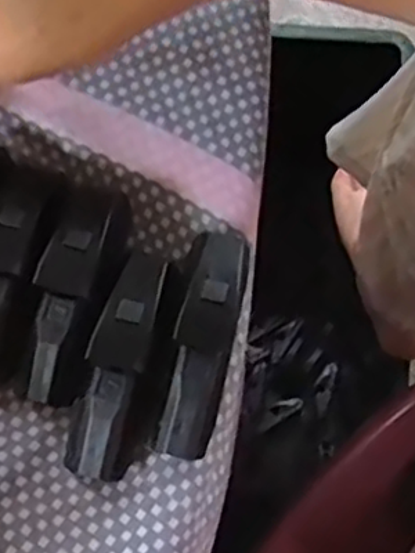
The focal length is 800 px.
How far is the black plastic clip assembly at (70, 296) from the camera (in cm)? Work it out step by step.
Endpoints: (102, 191), (37, 404)
Physical size ≈ 7.1 cm
Size in the image = sqrt((102 - 37)^2 + (404 - 191)^2) = 223 px
Depth = focal length * physical size / size in the image = 800 * 7.1 / 223 = 25.5 cm
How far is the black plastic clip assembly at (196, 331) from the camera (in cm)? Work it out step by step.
Endpoints: (221, 232), (184, 461)
Physical size ≈ 7.3 cm
Size in the image = sqrt((221 - 184)^2 + (461 - 232)^2) = 232 px
Depth = focal length * physical size / size in the image = 800 * 7.3 / 232 = 25.2 cm
